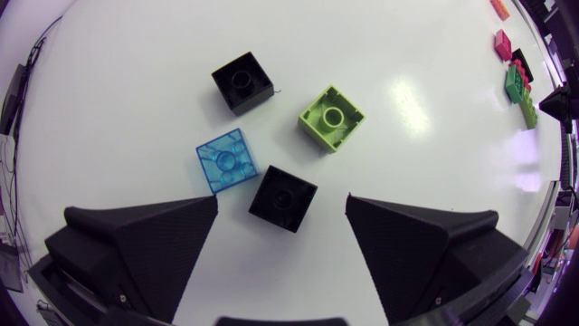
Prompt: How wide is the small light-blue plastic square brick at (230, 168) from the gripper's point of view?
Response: 3.1 centimetres

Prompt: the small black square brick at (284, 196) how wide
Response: 3.1 centimetres

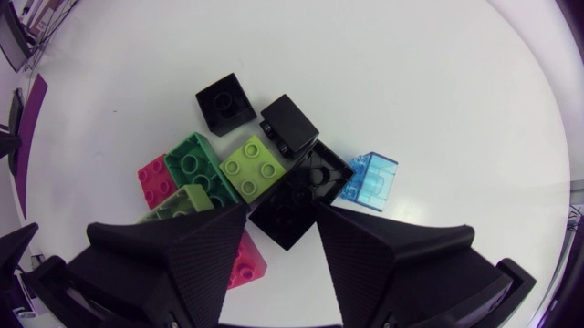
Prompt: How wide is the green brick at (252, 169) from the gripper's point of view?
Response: 3.0 centimetres

